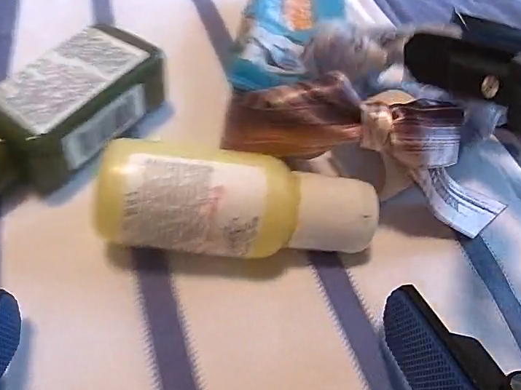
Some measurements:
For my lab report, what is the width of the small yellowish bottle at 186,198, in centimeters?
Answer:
2.9 centimeters
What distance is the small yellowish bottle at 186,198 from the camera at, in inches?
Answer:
4.5 inches
